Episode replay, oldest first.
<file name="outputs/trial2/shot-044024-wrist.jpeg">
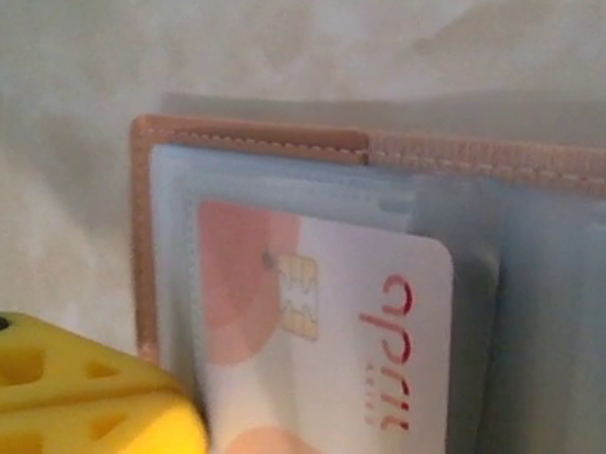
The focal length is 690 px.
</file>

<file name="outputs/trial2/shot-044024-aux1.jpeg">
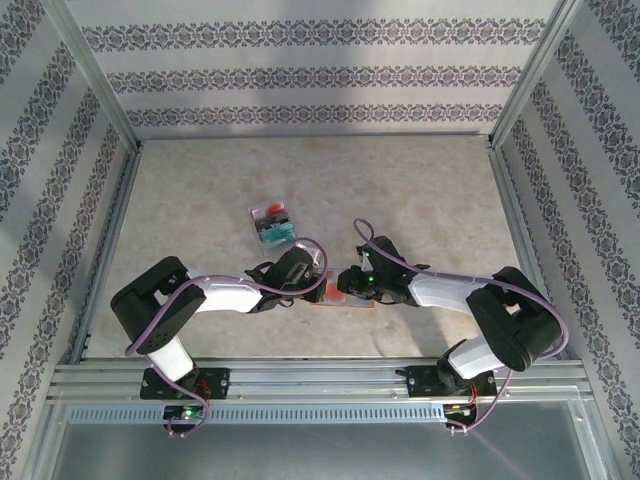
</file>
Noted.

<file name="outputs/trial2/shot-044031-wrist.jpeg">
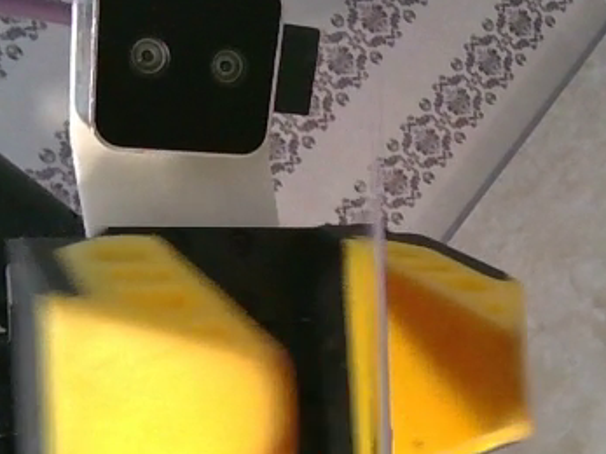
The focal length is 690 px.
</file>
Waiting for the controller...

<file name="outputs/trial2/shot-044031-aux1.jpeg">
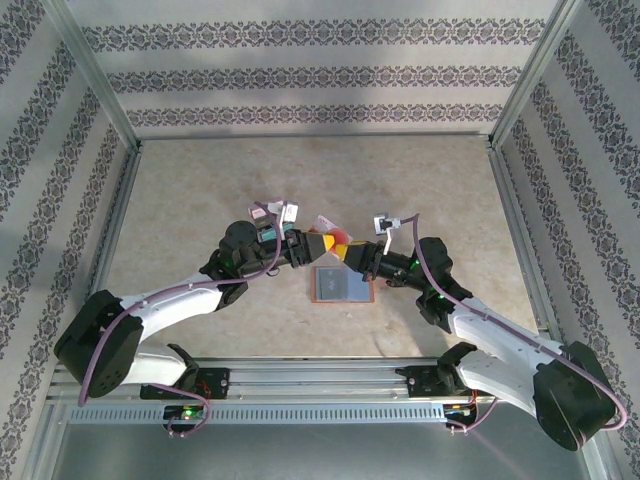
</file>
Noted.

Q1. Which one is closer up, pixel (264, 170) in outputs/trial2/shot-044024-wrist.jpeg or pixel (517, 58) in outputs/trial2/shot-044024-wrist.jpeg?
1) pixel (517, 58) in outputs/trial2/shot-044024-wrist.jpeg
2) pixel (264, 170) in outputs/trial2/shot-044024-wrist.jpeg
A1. 1) pixel (517, 58) in outputs/trial2/shot-044024-wrist.jpeg

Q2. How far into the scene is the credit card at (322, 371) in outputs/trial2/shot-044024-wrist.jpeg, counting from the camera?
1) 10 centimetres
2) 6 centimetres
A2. 1) 10 centimetres

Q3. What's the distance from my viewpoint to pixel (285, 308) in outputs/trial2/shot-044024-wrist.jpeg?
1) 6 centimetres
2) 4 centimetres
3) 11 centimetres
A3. 3) 11 centimetres

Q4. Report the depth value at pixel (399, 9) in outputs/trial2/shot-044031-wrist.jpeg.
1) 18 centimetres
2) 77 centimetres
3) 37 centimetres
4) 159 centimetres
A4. 2) 77 centimetres

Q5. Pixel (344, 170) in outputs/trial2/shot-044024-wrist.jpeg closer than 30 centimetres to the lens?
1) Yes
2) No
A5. 1) Yes

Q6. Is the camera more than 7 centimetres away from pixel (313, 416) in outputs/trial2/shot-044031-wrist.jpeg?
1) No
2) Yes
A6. 2) Yes

